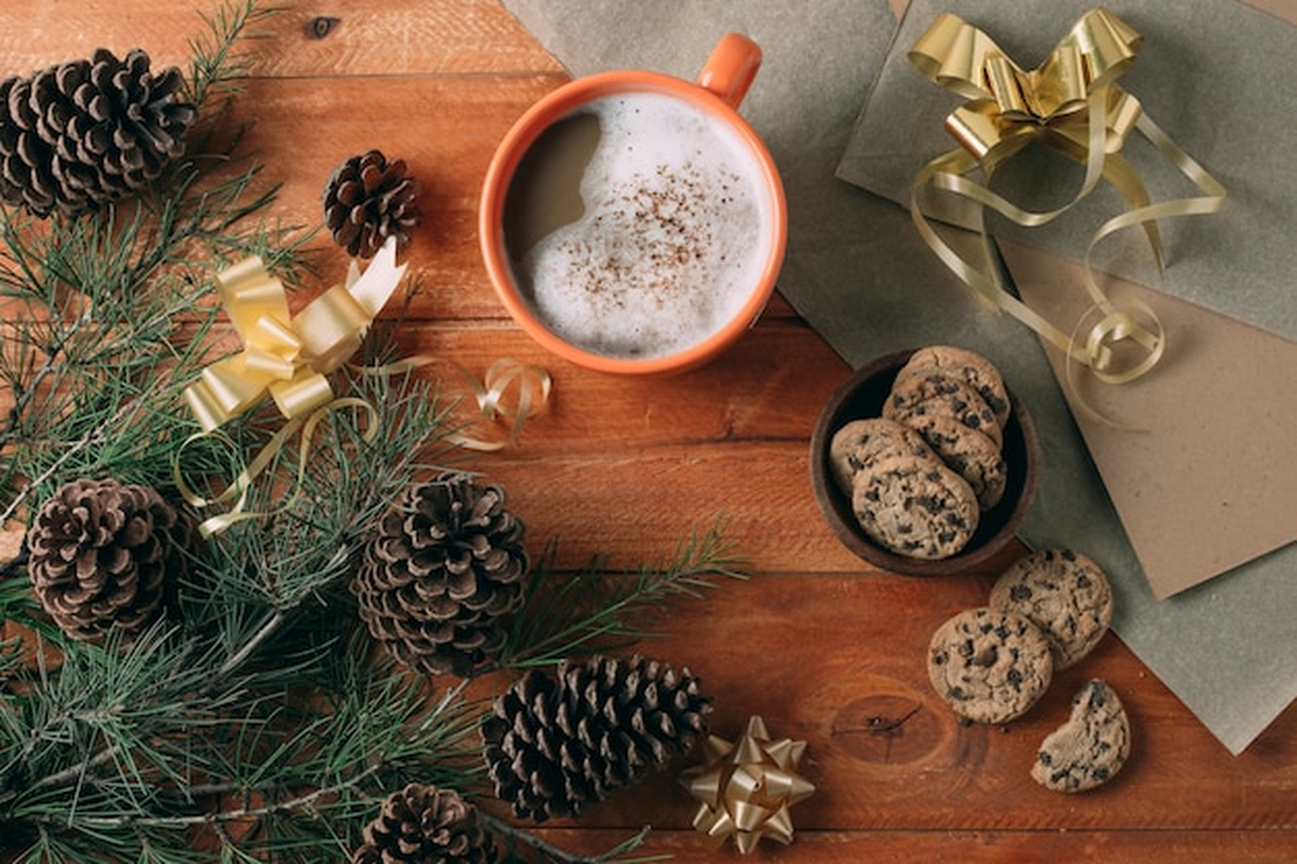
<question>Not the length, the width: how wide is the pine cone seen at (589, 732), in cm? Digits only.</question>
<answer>5.1</answer>
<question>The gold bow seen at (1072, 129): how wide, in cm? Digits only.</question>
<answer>9.7</answer>
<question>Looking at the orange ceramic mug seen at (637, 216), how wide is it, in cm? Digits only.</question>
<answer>11.4</answer>
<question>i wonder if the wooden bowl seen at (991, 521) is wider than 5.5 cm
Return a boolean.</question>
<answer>true</answer>
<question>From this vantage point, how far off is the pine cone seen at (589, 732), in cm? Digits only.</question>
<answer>73.9</answer>
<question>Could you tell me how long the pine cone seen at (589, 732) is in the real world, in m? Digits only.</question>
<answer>0.085</answer>
